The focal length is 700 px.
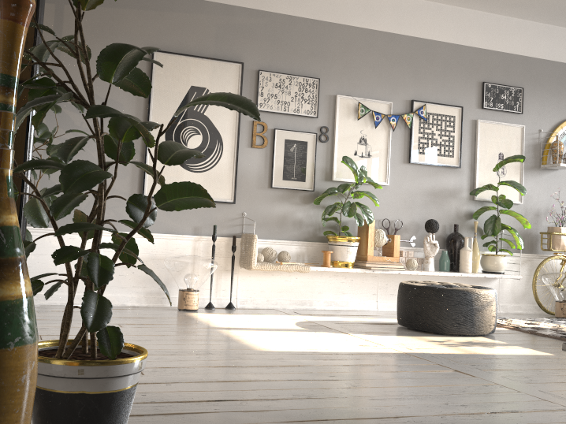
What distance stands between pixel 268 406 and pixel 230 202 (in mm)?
3376

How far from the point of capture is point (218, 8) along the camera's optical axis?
5.96 metres

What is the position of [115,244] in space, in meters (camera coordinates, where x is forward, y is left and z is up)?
(2.00, 0.48, -0.09)

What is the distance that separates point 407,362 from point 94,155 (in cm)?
305

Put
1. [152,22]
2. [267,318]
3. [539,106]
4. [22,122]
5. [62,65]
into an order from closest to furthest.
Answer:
[62,65], [22,122], [267,318], [152,22], [539,106]

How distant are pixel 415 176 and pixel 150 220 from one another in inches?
192

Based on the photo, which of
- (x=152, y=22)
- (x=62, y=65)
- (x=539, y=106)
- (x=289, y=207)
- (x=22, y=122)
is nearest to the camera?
(x=62, y=65)

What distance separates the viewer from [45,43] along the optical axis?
1955 mm

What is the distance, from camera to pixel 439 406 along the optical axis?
2.89 meters

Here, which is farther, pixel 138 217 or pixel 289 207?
pixel 289 207

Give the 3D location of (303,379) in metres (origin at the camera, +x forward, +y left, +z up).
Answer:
(3.24, -0.09, -0.76)

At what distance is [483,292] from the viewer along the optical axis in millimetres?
5130

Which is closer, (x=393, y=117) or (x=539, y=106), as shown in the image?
(x=393, y=117)

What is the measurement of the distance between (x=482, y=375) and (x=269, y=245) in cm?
279

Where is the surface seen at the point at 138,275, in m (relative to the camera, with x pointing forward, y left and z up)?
(5.68, 1.18, -0.52)

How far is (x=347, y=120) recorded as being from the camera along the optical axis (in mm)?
6414

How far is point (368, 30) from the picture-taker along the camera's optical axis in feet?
21.4

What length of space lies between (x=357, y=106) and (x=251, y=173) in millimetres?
1223

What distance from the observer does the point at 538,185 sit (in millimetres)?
7288

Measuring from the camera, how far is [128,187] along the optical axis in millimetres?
5653

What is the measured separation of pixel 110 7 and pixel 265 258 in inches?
97.1

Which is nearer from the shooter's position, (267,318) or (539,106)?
(267,318)

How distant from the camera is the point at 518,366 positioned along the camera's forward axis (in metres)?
3.97
